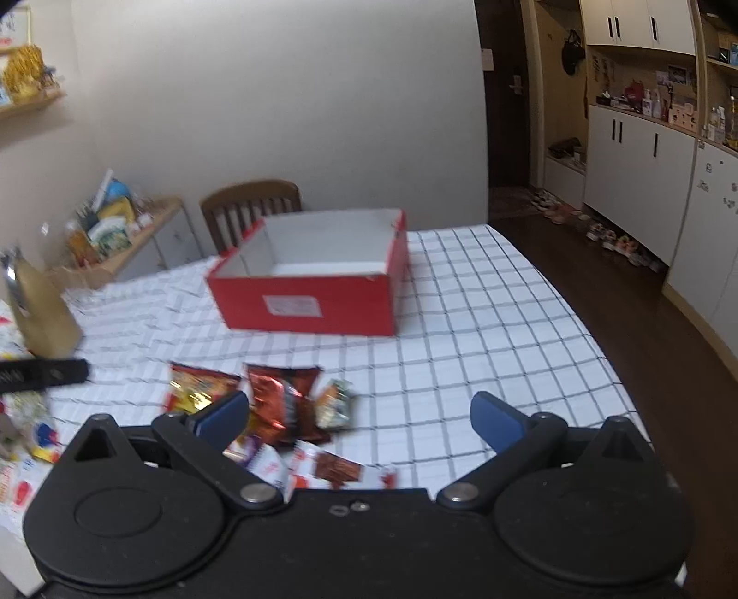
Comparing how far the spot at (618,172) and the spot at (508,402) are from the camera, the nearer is the spot at (508,402).
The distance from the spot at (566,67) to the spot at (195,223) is 3.09 metres.
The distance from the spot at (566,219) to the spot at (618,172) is 0.63 metres.
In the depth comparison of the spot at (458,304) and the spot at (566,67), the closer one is the spot at (458,304).
